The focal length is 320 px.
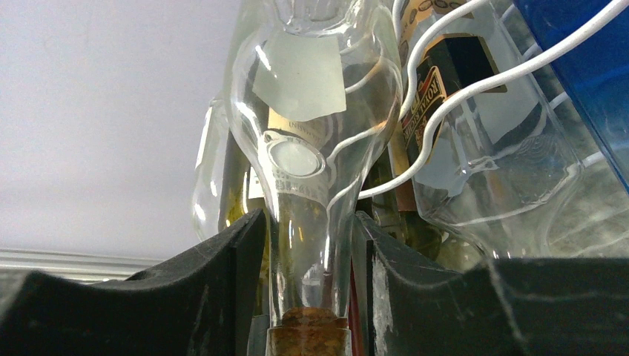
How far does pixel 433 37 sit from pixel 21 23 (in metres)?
0.492

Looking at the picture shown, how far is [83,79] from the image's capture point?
1.453ft

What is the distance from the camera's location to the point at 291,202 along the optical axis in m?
0.132

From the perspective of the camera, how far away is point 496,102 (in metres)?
0.174

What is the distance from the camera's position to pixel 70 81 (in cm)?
44.1

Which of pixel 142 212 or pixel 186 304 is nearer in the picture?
pixel 186 304

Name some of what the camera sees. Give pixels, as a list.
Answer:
- clear corked wine bottle (308, 148)

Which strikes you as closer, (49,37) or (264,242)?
(264,242)

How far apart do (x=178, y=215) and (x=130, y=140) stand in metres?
0.172

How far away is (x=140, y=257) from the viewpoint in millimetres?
664

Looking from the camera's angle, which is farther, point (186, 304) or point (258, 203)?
point (258, 203)

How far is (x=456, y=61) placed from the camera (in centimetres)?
17.9

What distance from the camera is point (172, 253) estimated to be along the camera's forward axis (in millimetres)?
671

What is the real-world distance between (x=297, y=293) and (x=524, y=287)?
0.311 feet

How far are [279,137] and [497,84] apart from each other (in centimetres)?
8.6

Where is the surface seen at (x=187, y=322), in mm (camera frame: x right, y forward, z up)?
(-26, 63, -29)

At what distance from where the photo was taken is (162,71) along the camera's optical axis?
451mm

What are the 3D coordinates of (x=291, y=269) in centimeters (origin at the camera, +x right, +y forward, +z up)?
(-1.1, 12.2, -3.5)
